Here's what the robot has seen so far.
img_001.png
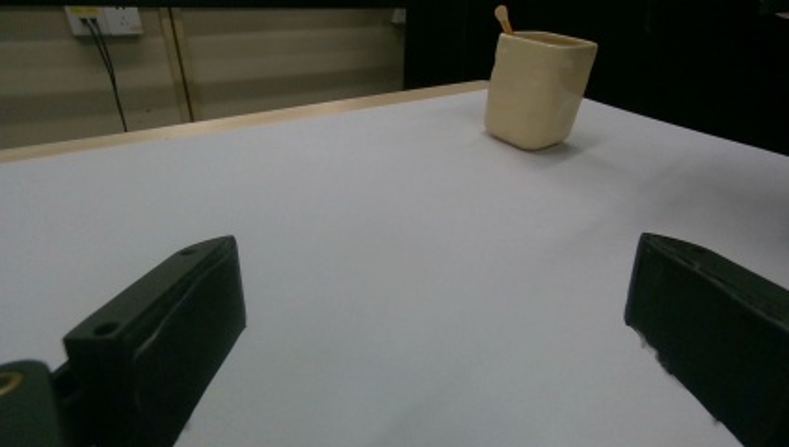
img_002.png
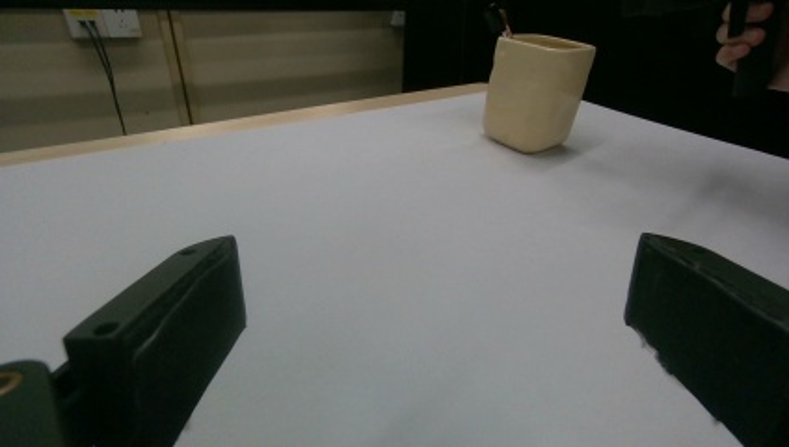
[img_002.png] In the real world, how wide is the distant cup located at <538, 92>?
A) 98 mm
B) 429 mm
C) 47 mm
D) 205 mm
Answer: A
